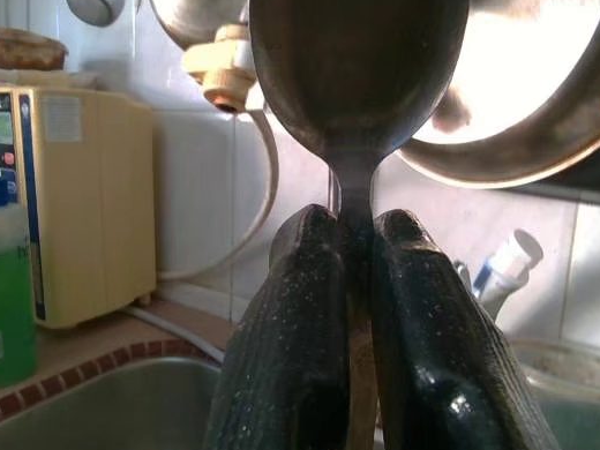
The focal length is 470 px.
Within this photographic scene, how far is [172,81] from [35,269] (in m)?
0.29

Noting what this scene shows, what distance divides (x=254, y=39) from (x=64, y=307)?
51.2 centimetres

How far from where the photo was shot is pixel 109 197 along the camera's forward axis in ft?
1.87

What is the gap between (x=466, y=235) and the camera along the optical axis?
0.44 m

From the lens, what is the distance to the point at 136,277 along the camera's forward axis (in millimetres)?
628

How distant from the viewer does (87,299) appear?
0.56 metres

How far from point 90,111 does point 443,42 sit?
511 mm

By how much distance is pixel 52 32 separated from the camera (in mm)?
755

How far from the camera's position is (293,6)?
0.11 metres

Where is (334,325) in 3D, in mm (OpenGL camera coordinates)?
(4, -13, -61)

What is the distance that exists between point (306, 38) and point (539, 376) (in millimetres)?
306

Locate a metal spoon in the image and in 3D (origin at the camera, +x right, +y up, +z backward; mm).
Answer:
[359,37], at (14, 44, -105)

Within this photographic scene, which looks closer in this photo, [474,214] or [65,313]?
[474,214]

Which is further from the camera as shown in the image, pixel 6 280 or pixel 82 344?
pixel 82 344

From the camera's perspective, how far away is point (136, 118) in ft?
1.95

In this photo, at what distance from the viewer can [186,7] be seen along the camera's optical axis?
1.421ft

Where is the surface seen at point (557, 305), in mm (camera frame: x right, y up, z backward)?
(230, -71, -406)

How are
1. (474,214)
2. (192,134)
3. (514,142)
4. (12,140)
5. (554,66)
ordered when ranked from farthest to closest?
(192,134)
(12,140)
(474,214)
(514,142)
(554,66)
